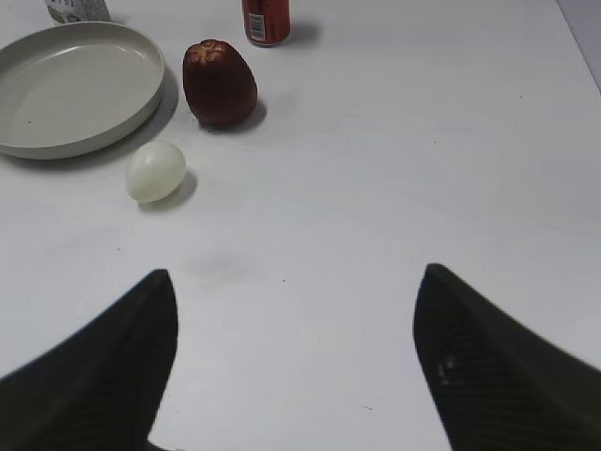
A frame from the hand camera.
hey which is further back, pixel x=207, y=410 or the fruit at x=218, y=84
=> the fruit at x=218, y=84
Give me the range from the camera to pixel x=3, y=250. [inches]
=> 15.4 in
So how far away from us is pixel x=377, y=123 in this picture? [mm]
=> 432 mm
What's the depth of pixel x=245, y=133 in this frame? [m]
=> 0.441 m
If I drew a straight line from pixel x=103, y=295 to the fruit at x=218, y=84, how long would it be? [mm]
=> 195 mm
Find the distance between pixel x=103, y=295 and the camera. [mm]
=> 357 mm
